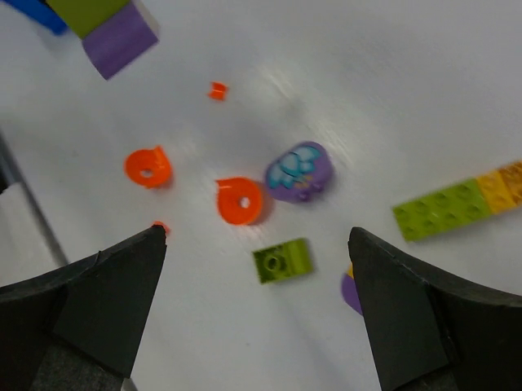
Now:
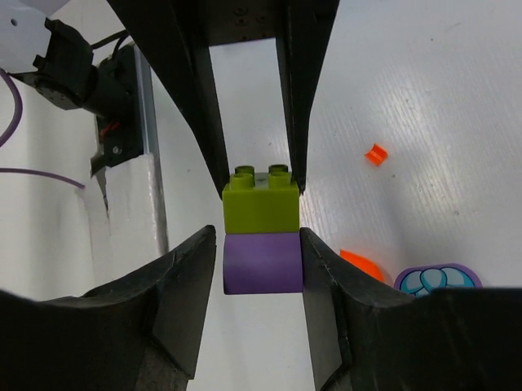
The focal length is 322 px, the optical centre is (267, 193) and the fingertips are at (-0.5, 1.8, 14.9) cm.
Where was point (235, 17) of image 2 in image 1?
out of view
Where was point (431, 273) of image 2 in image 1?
[286, 159]
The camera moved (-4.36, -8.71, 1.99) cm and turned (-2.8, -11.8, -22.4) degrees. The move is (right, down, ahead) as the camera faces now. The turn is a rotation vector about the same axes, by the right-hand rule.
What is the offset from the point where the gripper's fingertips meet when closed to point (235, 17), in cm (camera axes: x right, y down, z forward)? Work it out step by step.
In image 1: out of view, so can't triangulate
Depth by eye ≈ 13.7 cm
Right of the camera = (x - centre x) * depth / focal length = (235 - 267) * 13.7 / 322 = -1.4 cm
Down from the camera = (y - centre y) * depth / focal length = (17 - 193) * 13.7 / 322 = -7.5 cm
Offset = (right, down, depth) - fingertips = (-1.4, -7.5, 13.7) - (-0.5, 1.8, 14.9) = (-0.9, -9.3, -1.2) cm
Would closing now pinch that exact spot? no
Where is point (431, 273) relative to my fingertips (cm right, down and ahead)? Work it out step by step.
In image 1: (286, 159)
Lens distortion: small
With the camera's turn undone = (286, 159) rotated by (2.8, 11.8, 22.4) degrees = (368, 165)
Shift in y = 165 - 273 = -108 px
Pixels from centre = 165 - 193 = -28 px
Depth = (focal length * move down - pixels from centre * move ahead) / shift = (322 * (-8.71) - (-28) * 1.99) / (-108) = (-2804.62 - (-55.72)) / (-108) = -2748.9 / (-108) = 25.5 cm
Right of the camera = (x - centre x) * depth / focal length = (431 - 267) * 25.5 / 322 = 13.0 cm
Down from the camera = (y - centre y) * depth / focal length = (273 - 193) * 25.5 / 322 = 6.3 cm
Offset = (right, down, depth) - fingertips = (13.0, 6.3, 25.5) - (-0.5, 1.8, 14.9) = (13.5, 4.5, 10.6) cm
Would closing now pinch that exact spot? no
